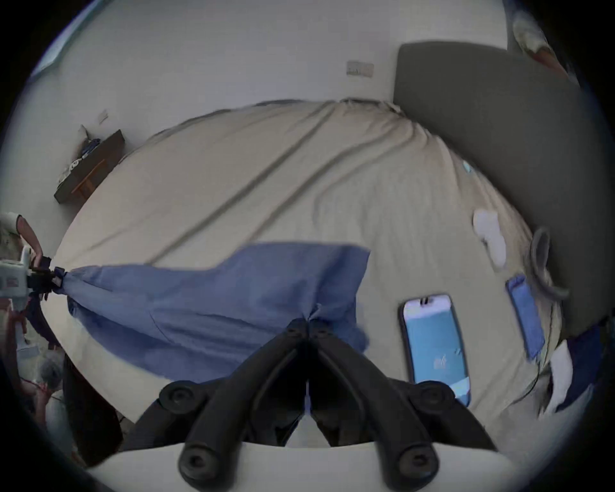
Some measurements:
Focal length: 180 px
> In terms of distance from the camera, does the spot at pixel (414, 273) exceed the spot at pixel (180, 359)? Yes or no?
yes
> What's the distance from my viewpoint to the spot at pixel (444, 350)?
15.1 centimeters
> How far off is the spot at pixel (249, 147) from whoever took this picture?
47.9 centimeters
> Camera distance of the spot at pixel (242, 279)?
20.3 centimeters
> Give me the depth of the spot at pixel (296, 94).
92.4 centimeters
> Tell me the distance from the viewpoint to the spot at pixel (386, 103).
87.5 centimeters
> I want to know how far the spot at pixel (242, 279) is from the spot at pixel (386, 103).
131.6 centimeters
